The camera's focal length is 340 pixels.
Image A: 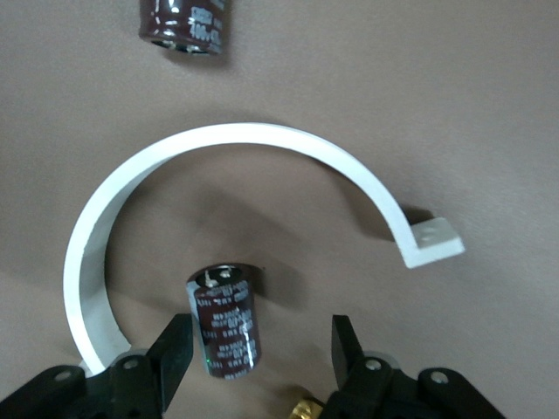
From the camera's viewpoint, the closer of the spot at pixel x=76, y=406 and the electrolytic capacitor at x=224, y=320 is the spot at pixel x=76, y=406.
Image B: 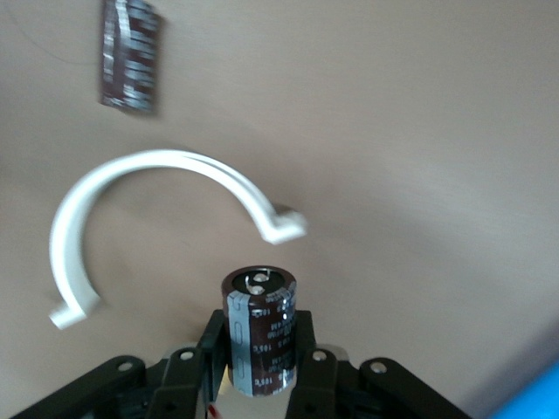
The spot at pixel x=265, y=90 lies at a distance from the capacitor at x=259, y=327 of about 163 mm.
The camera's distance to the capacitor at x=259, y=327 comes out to 127 mm.
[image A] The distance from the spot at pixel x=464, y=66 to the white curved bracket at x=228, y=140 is 108 mm.
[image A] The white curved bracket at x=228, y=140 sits 134 mm from the camera.
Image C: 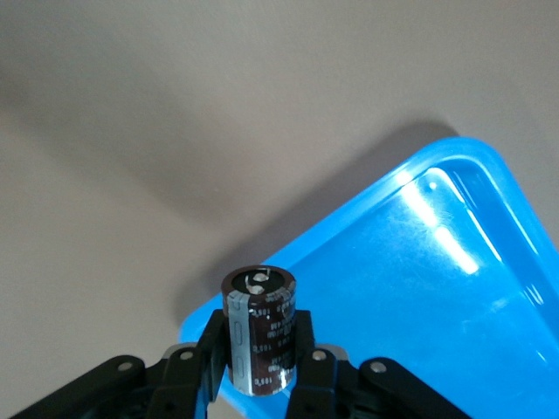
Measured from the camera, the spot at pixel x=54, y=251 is 265 mm away.
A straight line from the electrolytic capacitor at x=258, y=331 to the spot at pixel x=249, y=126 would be 149 mm long.
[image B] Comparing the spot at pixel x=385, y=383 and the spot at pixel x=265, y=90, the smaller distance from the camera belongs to the spot at pixel x=385, y=383.
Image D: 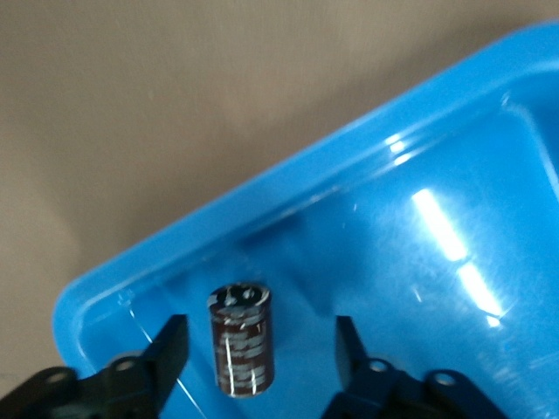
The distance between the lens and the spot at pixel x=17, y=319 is 201 mm.
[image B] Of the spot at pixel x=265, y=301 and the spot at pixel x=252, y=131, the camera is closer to the spot at pixel x=265, y=301.
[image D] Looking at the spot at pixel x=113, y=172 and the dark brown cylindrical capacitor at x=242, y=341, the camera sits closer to the dark brown cylindrical capacitor at x=242, y=341.
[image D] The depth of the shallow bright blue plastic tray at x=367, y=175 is 148 mm.
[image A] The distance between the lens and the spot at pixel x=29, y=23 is 138 mm.
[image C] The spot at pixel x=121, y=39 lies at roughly 216 mm from the camera.
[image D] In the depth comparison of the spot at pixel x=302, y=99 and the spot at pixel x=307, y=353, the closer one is the spot at pixel x=302, y=99.
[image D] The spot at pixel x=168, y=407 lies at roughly 185 mm from the camera.
